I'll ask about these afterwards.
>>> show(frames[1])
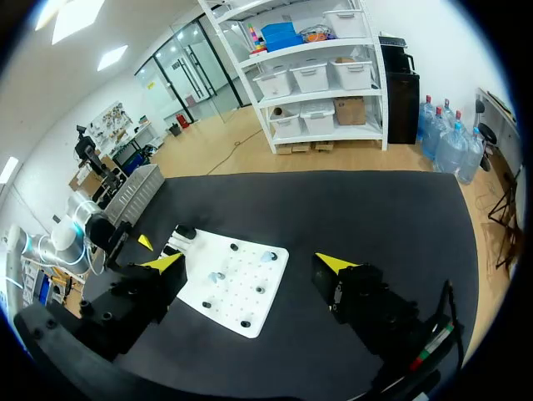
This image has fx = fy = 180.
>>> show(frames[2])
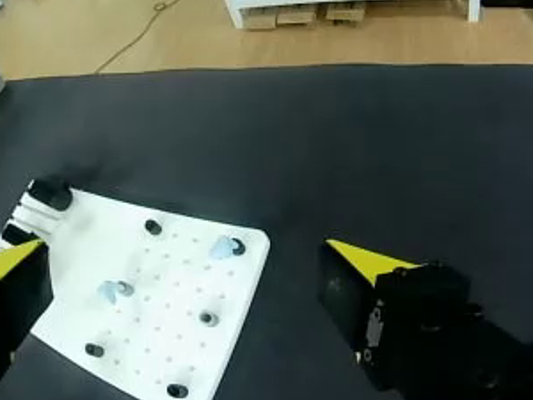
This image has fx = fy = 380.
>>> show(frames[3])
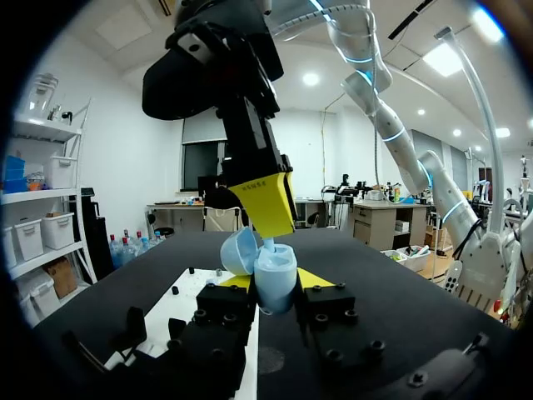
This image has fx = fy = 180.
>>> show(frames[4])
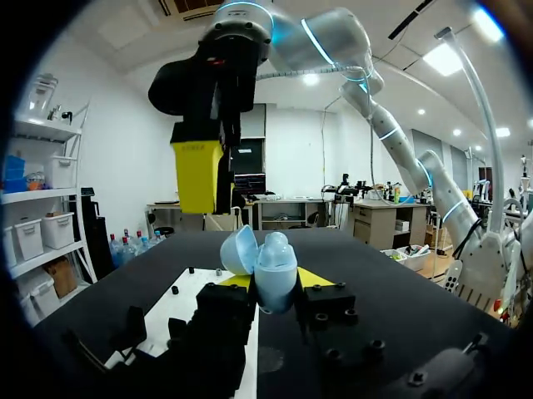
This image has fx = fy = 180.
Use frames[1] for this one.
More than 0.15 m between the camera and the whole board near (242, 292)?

yes

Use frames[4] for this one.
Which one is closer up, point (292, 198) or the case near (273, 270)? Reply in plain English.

The case near (273, 270) is in front.

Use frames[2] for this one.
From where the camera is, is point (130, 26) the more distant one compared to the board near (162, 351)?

yes

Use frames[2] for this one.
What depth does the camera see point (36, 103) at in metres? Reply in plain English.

Roughly 0.49 m.

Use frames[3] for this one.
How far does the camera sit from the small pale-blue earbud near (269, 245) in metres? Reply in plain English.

It's roughly 0.11 m from the lens.

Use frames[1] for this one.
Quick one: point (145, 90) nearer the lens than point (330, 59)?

no

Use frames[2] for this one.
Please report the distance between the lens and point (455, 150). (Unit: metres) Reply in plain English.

It's about 0.29 m away.

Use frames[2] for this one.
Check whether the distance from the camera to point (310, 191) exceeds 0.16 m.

yes

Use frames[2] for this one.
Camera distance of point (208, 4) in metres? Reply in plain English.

Maybe 1.87 m.

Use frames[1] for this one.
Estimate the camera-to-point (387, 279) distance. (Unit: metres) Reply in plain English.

It's about 0.18 m away.

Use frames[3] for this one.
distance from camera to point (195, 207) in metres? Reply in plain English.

The camera is 2.18 m from point (195, 207).

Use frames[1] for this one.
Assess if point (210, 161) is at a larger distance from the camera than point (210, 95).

no

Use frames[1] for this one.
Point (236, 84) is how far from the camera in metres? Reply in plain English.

Somewhere near 3.04 m.

